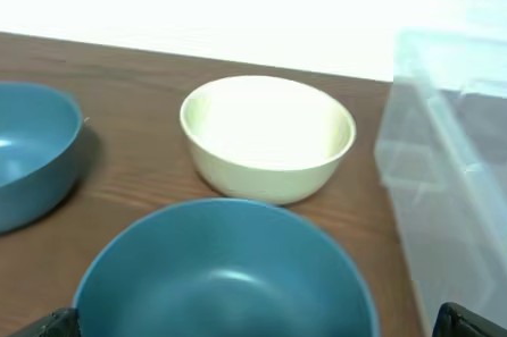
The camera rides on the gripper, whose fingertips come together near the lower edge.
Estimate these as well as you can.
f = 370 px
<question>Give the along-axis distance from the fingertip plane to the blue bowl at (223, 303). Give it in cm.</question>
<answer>Estimated 13.7 centimeters.</answer>
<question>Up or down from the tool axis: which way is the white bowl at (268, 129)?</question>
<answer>Move the gripper down.</answer>
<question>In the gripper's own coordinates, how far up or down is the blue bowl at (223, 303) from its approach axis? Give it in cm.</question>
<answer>You'd move 11.9 centimeters down.</answer>
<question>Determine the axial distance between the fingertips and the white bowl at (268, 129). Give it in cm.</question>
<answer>Close to 35.4 centimeters.</answer>
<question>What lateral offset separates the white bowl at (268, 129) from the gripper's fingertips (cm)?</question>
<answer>That's 2.2 centimeters to the right.</answer>
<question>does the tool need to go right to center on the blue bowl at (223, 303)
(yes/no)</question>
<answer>No</answer>
